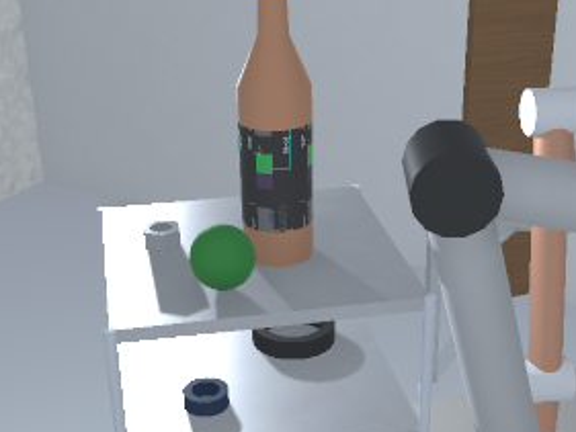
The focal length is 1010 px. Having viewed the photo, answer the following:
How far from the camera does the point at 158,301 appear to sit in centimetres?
100.2

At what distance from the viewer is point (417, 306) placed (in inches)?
39.50

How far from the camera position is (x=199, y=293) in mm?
1017

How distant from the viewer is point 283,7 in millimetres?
991

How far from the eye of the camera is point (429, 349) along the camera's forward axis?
1018mm

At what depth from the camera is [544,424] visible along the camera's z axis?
148.0 cm

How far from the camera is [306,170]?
1044 millimetres
